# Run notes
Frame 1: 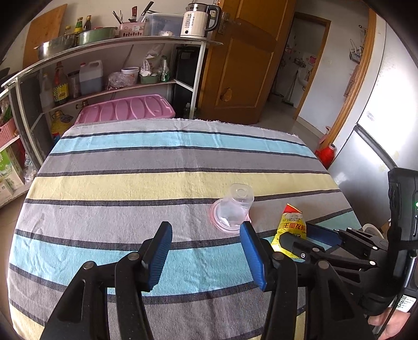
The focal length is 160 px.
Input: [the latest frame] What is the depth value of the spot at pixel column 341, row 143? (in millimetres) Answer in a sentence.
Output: The spot at pixel column 341, row 143 lies at roughly 894 millimetres from the camera.
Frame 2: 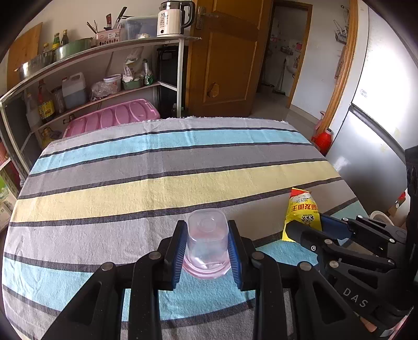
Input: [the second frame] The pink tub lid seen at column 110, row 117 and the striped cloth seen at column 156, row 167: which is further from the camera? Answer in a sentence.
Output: Between the pink tub lid seen at column 110, row 117 and the striped cloth seen at column 156, row 167, the object deeper in the scene is the pink tub lid.
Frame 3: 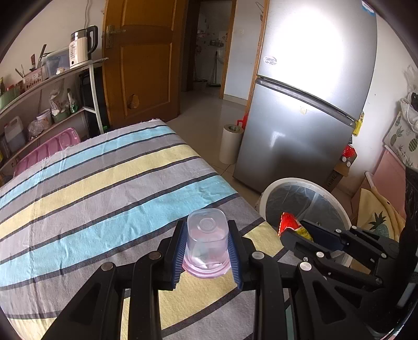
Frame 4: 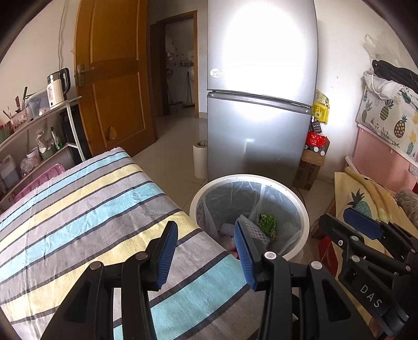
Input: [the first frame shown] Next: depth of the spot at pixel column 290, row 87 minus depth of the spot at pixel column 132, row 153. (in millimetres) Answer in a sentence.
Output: Measured from the camera, the spot at pixel column 290, row 87 sits behind the spot at pixel column 132, row 153 by 2585 millimetres.
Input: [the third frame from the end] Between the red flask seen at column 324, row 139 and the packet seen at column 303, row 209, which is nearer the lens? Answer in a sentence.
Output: Of the packet seen at column 303, row 209 and the red flask seen at column 324, row 139, the lower depth value goes to the packet.
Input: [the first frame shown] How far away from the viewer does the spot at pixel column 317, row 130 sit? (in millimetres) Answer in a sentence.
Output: The spot at pixel column 317, row 130 is at a depth of 1948 millimetres.
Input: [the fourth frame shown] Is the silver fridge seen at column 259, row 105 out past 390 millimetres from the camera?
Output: yes
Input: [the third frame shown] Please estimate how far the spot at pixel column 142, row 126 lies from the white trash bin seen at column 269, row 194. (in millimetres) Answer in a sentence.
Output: The real-world distance between the spot at pixel column 142, row 126 and the white trash bin seen at column 269, row 194 is approximately 328 millimetres.
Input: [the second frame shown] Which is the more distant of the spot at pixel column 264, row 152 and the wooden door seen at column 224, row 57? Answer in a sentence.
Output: When the spot at pixel column 264, row 152 and the wooden door seen at column 224, row 57 are compared by camera distance, the farther is the wooden door seen at column 224, row 57.
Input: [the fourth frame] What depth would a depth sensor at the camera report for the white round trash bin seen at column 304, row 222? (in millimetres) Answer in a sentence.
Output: Seen from the camera, the white round trash bin seen at column 304, row 222 lies at a depth of 268 millimetres.
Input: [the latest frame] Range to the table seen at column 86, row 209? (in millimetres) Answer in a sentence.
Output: The distance between the lens and the table seen at column 86, row 209 is 242 millimetres.
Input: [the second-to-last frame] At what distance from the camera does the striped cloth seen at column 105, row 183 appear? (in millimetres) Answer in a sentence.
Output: The camera's distance to the striped cloth seen at column 105, row 183 comes out to 218 millimetres.
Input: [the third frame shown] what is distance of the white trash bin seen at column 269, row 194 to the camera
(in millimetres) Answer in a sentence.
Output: Judging by eye, the white trash bin seen at column 269, row 194 is 294 millimetres from the camera.
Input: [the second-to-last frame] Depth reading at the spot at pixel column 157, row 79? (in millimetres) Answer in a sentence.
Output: The distance from the camera to the spot at pixel column 157, row 79 is 1135 millimetres.
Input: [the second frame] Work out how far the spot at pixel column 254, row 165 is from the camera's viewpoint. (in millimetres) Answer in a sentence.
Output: Judging by eye, the spot at pixel column 254, row 165 is 218 millimetres from the camera.
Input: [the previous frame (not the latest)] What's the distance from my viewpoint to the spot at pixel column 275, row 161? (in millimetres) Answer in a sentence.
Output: The spot at pixel column 275, row 161 is at a depth of 737 millimetres.
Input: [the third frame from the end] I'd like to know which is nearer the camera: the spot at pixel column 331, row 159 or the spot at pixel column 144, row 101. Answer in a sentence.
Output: Depth-wise, of the spot at pixel column 331, row 159 and the spot at pixel column 144, row 101, the nearer is the spot at pixel column 331, row 159.
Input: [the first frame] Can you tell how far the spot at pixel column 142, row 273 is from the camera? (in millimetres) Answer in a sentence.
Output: The spot at pixel column 142, row 273 is at a depth of 66 millimetres.
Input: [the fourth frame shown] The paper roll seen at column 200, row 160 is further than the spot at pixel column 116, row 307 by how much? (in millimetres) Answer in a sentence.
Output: The difference in camera distance, the paper roll seen at column 200, row 160 minus the spot at pixel column 116, row 307, is 962 millimetres.
